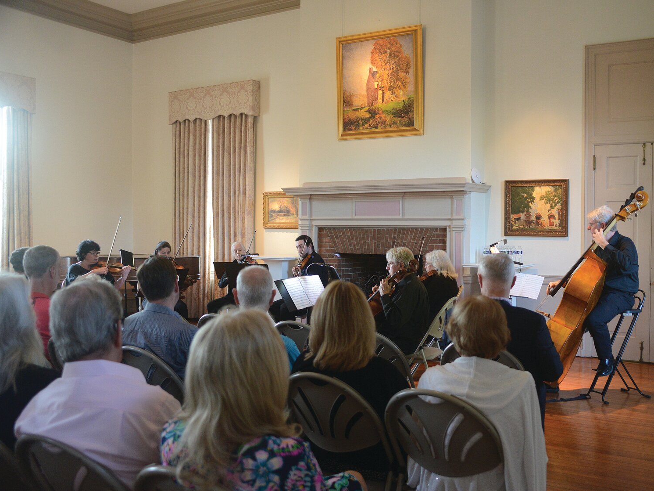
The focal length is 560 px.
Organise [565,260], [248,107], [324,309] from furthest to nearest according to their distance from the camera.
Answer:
[248,107] → [565,260] → [324,309]

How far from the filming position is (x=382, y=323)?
4164 mm

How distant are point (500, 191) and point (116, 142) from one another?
589 cm

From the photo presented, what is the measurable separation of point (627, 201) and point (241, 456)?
4418 mm

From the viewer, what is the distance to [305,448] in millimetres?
1268

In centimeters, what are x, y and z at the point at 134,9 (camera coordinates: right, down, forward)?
(-295, -362, 863)

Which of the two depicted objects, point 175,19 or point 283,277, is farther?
point 175,19

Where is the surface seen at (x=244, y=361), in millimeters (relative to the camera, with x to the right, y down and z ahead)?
(-183, 257, 1247)

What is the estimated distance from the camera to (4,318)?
5.95 feet

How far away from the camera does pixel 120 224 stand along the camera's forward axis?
350 inches

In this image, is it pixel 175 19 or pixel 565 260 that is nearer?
pixel 565 260

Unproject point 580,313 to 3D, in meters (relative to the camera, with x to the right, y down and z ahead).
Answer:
(1.91, 0.52, 4.26)

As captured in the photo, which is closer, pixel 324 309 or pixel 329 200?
pixel 324 309

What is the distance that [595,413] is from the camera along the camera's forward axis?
4.21 meters

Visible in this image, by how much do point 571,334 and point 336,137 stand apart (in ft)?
12.4

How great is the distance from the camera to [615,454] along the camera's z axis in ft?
11.2

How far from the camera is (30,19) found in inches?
305

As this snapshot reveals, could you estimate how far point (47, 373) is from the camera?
1.80m

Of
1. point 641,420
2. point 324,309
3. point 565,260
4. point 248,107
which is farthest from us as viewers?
point 248,107

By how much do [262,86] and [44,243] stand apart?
375cm

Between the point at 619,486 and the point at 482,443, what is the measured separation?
5.54ft

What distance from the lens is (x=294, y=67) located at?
774cm

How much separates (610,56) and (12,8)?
7507 millimetres
